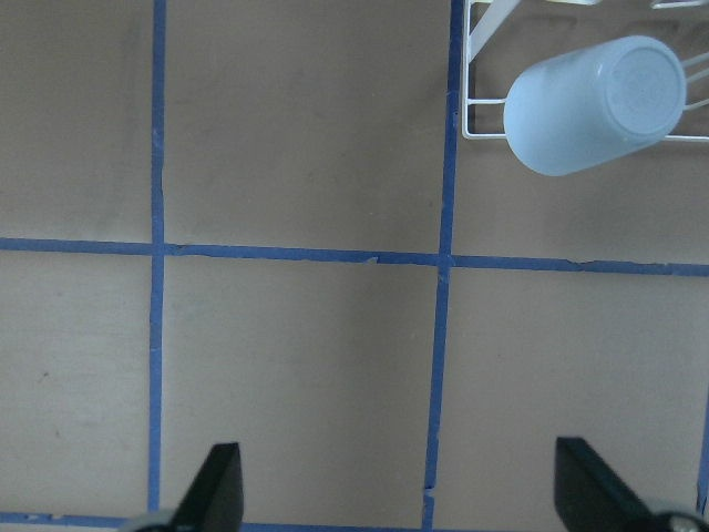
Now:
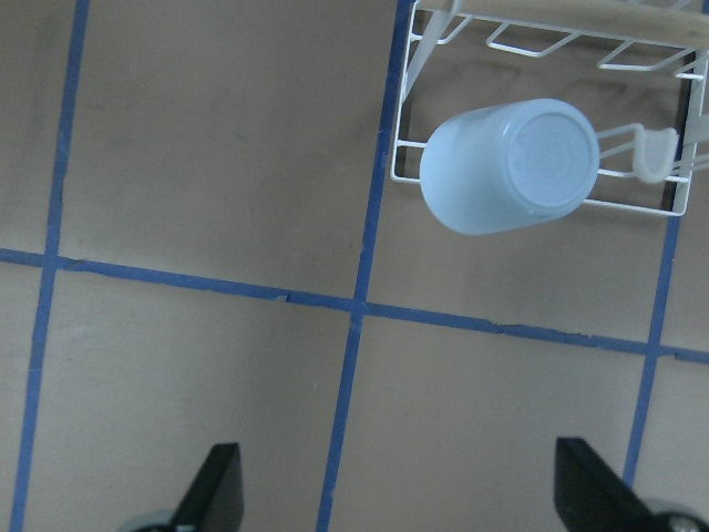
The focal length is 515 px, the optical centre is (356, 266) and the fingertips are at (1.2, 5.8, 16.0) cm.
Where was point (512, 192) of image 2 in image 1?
[613, 124]
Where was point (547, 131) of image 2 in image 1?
[639, 65]
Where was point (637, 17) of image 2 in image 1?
out of view
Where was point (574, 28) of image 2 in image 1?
out of view
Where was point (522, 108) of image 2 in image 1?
[613, 46]
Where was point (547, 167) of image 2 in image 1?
[642, 98]
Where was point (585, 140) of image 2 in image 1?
[673, 69]
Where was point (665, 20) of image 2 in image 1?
out of view
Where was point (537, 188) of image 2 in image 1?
[635, 118]
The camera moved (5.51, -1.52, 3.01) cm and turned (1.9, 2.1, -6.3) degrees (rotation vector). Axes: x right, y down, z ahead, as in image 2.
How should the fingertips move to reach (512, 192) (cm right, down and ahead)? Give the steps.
In image 1: (613, 124)
Lens distortion: small
Without the rotation = (613, 124) rotated by (-1.9, -2.1, 6.3) degrees = (601, 172)
Disparity in x = 601 - 512 = 89 px
Pixels from centre = 601 - 356 = 245 px
Depth = (focal length * move right - pixels from centre * move ahead) / disparity = (515 * 5.51 - 245 * 3.01) / 89 = (2837.65 - 737.45) / 89 = 2100.2 / 89 = 23.6 cm
Right of the camera = (x - centre x) * depth / focal length = (512 - 356) * 23.6 / 515 = 7.1 cm
Down from the camera = (y - centre y) * depth / focal length = (192 - 266) * 23.6 / 515 = -3.4 cm
Offset = (right, down, depth) - fingertips = (7.1, -3.4, 23.6) - (1.2, 5.8, 16.0) = (5.9, -9.2, 7.6) cm
Between the fingers? no
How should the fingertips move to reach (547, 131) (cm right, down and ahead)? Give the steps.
In image 1: (639, 65)
Lens distortion: small
Without the rotation = (639, 65) rotated by (-1.9, -2.1, 6.3) degrees = (631, 118)
Disparity in x = 631 - 547 = 84 px
Pixels from centre = 631 - 356 = 275 px
Depth = (focal length * move right - pixels from centre * move ahead) / disparity = (515 * 5.51 - 275 * 3.01) / 84 = (2837.65 - 827.75) / 84 = 2009.9 / 84 = 23.9 cm
Right of the camera = (x - centre x) * depth / focal length = (547 - 356) * 23.9 / 515 = 8.9 cm
Down from the camera = (y - centre y) * depth / focal length = (131 - 266) * 23.9 / 515 = -6.3 cm
Offset = (right, down, depth) - fingertips = (8.9, -6.3, 23.9) - (1.2, 5.8, 16.0) = (7.7, -12.1, 7.9) cm
Between the fingers? no
